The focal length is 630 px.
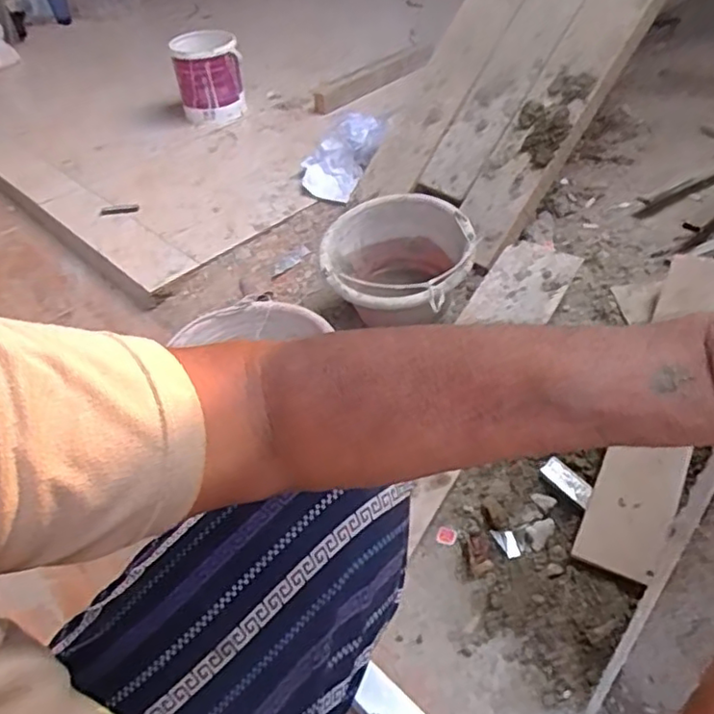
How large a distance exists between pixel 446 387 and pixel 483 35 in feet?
3.619

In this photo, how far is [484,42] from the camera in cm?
119.6

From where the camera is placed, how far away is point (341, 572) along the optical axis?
0.440 m

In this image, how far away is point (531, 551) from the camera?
0.809 m

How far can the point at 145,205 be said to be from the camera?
145.2 centimetres

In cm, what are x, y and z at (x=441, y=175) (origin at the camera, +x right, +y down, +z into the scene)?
(16.0, -34.5, 119.8)

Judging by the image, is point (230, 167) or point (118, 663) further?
point (230, 167)

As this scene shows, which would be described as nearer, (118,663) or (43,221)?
(118,663)

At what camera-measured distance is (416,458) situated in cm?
32.3

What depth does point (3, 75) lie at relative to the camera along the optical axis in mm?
2248

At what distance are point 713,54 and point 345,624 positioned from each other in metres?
2.043

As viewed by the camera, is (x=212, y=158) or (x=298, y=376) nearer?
(x=298, y=376)

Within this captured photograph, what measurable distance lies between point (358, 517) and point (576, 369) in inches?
8.59

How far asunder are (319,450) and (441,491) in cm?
56.4

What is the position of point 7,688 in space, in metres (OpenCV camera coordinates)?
(-0.146, 0.138, 0.262)

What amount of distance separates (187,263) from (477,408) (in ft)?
3.557

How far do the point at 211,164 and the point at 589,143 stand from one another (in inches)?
36.36

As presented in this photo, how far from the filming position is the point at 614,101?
164.8cm

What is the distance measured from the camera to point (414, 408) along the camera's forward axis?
31.9cm

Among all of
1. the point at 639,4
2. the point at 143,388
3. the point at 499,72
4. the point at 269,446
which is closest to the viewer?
the point at 143,388

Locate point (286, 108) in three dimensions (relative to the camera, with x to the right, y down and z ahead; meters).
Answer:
(-0.204, -0.718, 1.815)

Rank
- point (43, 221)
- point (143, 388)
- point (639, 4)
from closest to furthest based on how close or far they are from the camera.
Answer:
point (143, 388) → point (639, 4) → point (43, 221)

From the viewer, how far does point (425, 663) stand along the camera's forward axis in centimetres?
74.5
